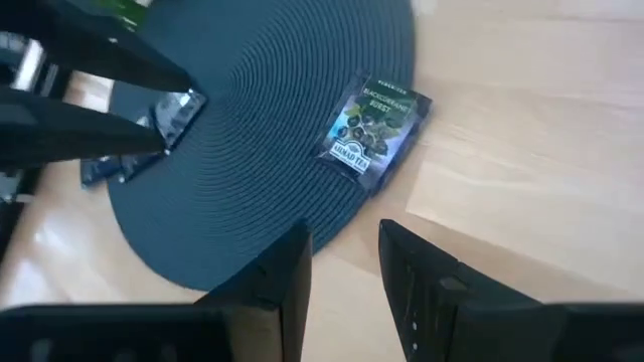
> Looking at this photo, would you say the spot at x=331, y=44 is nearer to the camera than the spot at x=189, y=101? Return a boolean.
True
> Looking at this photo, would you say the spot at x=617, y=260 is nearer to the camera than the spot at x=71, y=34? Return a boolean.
False
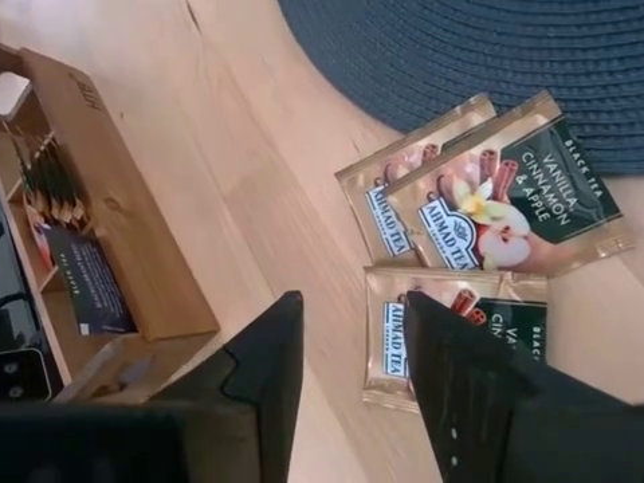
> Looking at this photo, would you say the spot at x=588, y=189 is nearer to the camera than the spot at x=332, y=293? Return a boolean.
True
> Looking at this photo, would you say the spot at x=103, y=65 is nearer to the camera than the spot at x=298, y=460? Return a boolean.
False
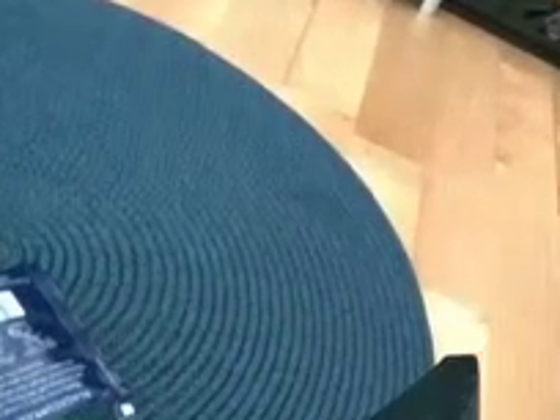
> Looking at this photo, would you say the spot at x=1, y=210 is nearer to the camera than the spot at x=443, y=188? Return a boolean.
True
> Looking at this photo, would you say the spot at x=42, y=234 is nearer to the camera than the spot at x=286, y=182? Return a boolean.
True
